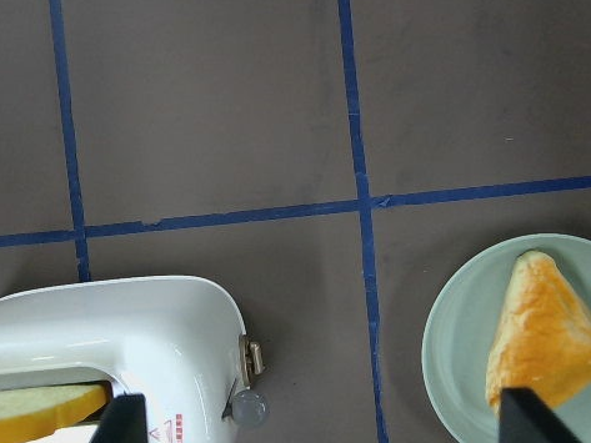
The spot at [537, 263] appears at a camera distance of 18.5 inches.
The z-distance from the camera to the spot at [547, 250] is 19.1 inches.
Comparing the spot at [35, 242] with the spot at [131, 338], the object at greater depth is the spot at [35, 242].
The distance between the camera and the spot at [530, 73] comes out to 19.0 inches.
